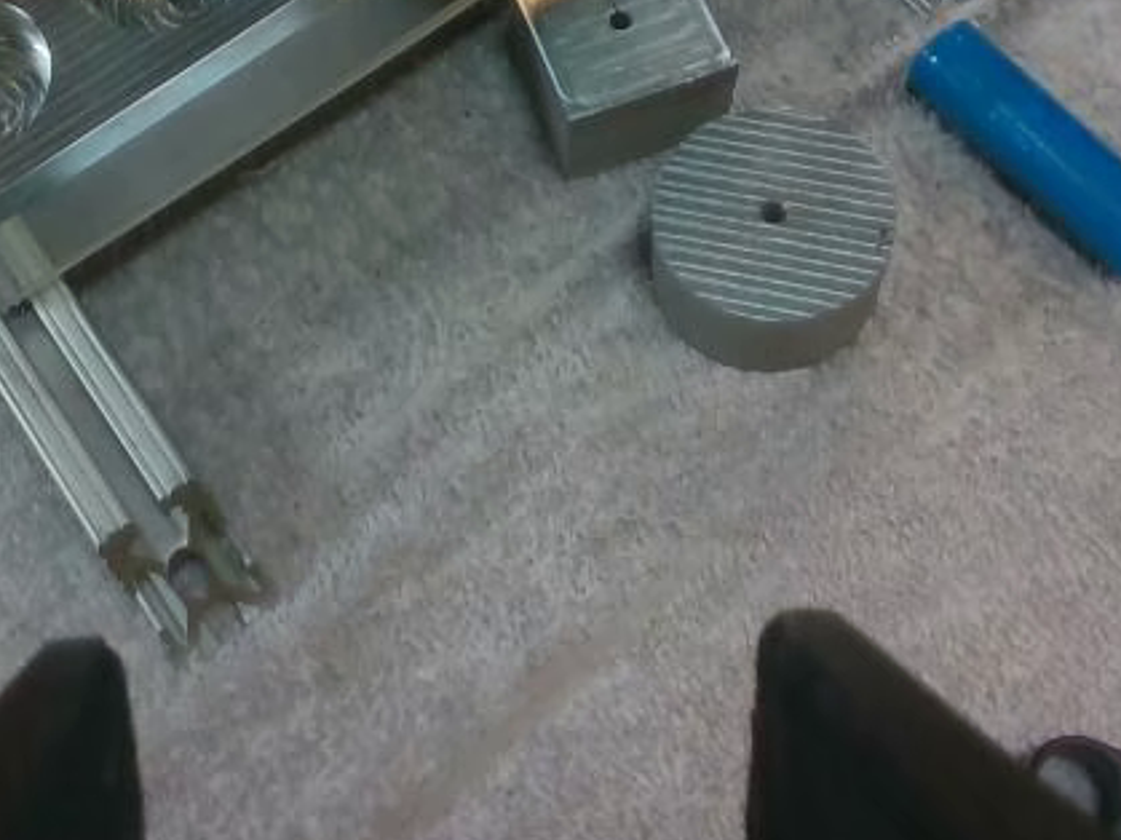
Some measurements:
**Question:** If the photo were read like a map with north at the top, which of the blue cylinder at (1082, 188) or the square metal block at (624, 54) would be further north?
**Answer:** The square metal block

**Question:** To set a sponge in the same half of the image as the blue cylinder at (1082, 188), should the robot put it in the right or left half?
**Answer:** Right

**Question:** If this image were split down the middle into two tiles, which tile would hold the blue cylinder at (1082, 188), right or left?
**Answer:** Right

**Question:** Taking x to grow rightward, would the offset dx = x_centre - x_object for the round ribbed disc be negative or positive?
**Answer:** Negative

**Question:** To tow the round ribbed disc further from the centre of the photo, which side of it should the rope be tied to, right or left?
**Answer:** Right

